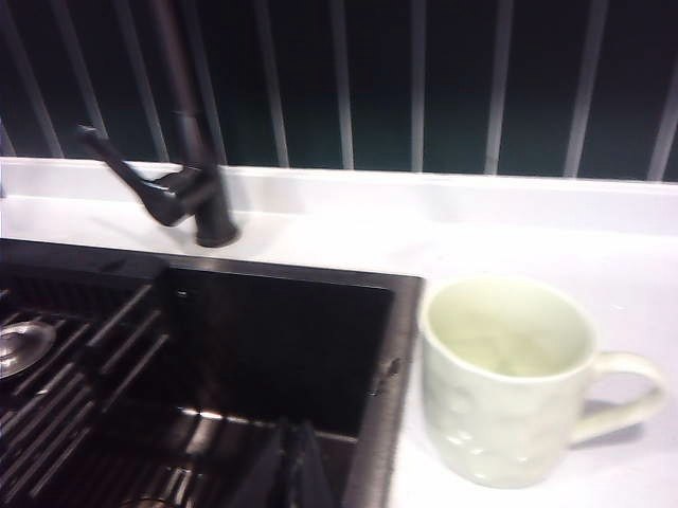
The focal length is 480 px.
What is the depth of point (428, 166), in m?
0.52
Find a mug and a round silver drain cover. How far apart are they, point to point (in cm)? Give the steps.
Mug: at (491, 422), depth ≈ 24.3 cm
Round silver drain cover: at (27, 341), depth ≈ 49.2 cm
Difference in the image plane ≈ 39.7 cm
Depth difference = 49.2 - 24.3 = 24.9 cm
Straight-line distance = √(difference in the image plane² + depth difference²) = √(39.7² + 24.9²) = 46.9 cm
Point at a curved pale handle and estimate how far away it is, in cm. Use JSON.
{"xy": [612, 418], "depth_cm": 26.8}
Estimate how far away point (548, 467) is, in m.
0.27
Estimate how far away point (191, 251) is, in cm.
51.5
